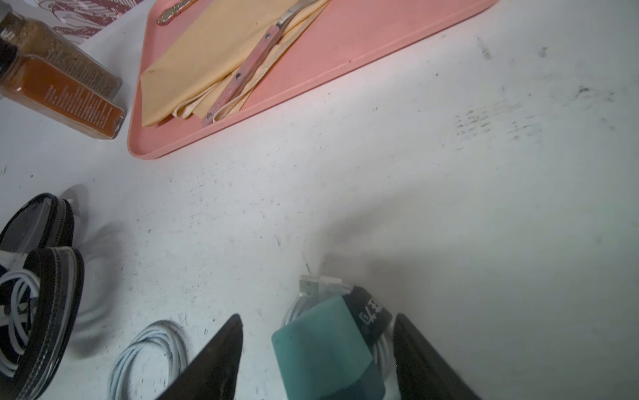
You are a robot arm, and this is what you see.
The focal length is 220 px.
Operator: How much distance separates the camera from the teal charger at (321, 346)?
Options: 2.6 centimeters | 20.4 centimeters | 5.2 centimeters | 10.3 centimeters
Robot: 10.3 centimeters
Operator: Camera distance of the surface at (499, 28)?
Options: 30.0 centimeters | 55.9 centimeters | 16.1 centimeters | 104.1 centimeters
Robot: 16.1 centimeters
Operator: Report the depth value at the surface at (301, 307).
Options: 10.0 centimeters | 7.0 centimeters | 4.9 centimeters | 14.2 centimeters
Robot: 14.2 centimeters
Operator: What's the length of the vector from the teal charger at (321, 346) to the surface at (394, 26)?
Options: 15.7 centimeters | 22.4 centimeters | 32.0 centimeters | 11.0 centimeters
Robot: 22.4 centimeters
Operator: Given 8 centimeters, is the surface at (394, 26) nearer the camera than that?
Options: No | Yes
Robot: No
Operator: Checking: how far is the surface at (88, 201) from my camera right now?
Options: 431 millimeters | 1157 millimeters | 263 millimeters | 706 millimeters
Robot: 263 millimeters
